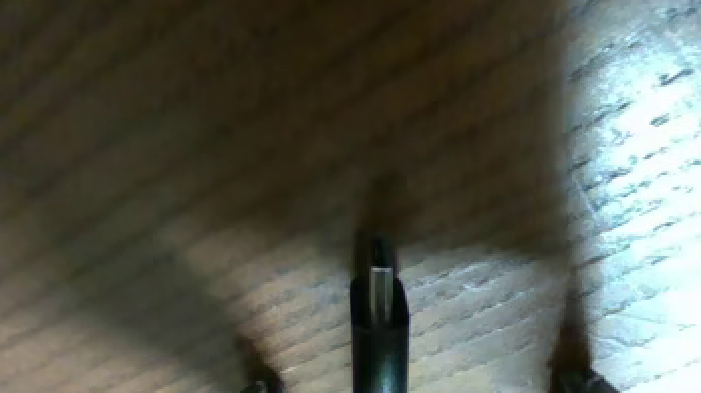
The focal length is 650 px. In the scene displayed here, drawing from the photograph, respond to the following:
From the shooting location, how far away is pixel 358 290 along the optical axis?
78 mm

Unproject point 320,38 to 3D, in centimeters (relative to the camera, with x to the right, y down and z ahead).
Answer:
(-0.3, -1.5, 6.1)

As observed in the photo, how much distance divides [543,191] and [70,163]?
0.051 meters

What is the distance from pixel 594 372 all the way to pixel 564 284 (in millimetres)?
18

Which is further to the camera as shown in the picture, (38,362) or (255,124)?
(38,362)

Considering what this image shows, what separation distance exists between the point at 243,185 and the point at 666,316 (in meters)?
0.057

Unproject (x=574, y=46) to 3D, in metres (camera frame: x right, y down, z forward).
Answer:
(0.021, -0.014, 0.059)

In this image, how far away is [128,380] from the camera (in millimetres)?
95

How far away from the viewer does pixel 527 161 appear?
0.067 meters

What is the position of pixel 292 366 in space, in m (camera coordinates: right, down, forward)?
(-0.008, 0.024, 0.091)

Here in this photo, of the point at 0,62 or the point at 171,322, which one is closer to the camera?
the point at 0,62

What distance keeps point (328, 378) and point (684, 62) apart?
6.2 cm

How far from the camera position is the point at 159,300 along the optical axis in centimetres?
8.4

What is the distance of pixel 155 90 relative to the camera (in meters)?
0.065

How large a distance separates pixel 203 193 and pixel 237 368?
3.1 cm

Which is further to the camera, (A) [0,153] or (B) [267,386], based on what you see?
(B) [267,386]

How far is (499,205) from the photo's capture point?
0.234 ft

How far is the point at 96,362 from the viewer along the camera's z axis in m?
0.093

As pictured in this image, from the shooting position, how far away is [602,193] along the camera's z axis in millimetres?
69

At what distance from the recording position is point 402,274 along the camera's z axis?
0.079m

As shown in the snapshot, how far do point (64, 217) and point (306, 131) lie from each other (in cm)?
3.1
